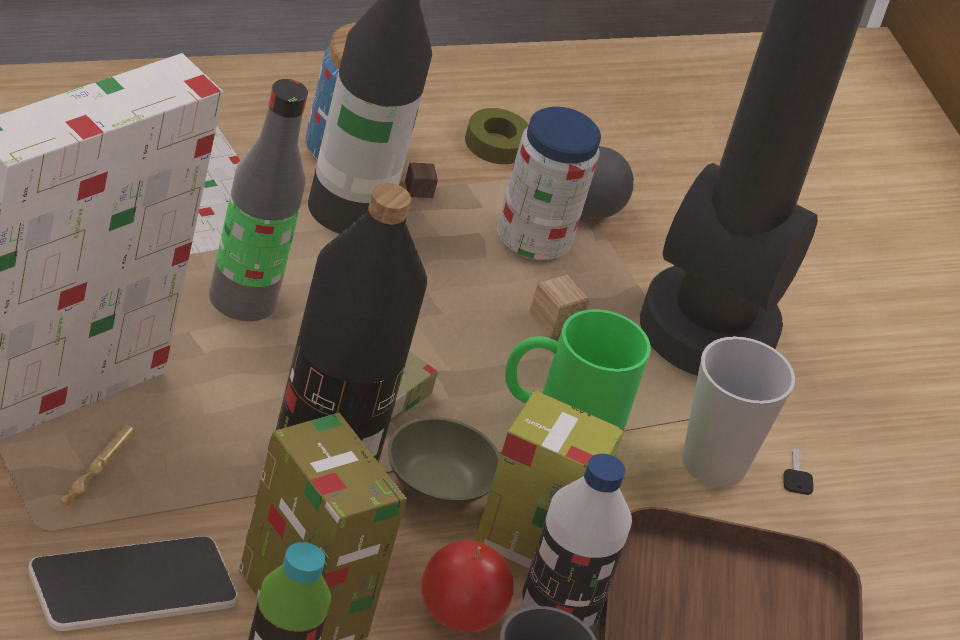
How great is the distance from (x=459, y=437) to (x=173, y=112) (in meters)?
0.401

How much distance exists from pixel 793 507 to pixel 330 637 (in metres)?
0.467

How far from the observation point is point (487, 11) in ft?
10.967

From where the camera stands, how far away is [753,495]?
2883 millimetres

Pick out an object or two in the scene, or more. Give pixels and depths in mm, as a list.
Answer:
- box (539, 471): 2694 mm
- jar (549, 183): 2988 mm

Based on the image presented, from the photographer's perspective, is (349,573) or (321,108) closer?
(349,573)

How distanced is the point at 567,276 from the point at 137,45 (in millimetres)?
518

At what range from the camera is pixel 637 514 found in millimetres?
2805

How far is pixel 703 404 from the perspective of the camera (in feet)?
9.289

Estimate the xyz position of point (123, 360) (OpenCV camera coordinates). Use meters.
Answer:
(-0.293, 0.033, 2.782)

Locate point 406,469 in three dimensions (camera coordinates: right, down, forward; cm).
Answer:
(-6.1, 12.4, 280.4)

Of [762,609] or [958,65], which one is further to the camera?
[958,65]

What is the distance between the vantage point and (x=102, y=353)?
2755 millimetres

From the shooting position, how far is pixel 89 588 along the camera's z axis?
2.626 m

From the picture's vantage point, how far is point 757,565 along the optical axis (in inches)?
110.82

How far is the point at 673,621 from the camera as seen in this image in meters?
2.744

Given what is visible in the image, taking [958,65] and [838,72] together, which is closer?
[838,72]

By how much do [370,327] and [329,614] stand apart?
224mm
